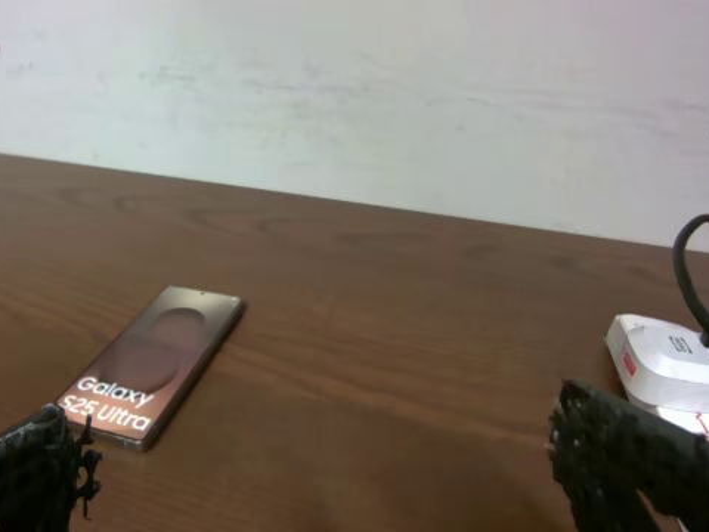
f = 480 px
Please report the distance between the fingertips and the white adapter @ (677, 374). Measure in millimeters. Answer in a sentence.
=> The gap from the gripper tips to the white adapter @ (677, 374) is around 303 millimeters.
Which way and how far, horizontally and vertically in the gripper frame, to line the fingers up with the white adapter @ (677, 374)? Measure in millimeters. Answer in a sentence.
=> The in-plane displacement from the gripper axis to the white adapter @ (677, 374) amounts to 230 millimeters right and 110 millimeters down.
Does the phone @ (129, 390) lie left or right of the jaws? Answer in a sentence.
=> To line up with the phone @ (129, 390), the gripper must shift left.
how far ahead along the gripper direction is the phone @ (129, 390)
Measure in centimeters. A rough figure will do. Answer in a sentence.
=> Ignoring sideways offset, the phone @ (129, 390) is ahead of the fingertips along the gripper's axis by 19 centimeters.
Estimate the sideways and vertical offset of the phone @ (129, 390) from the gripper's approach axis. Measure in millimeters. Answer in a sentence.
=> To line the gripper up with the phone @ (129, 390) in its own frame, it should move 116 millimeters left and 143 millimeters down.
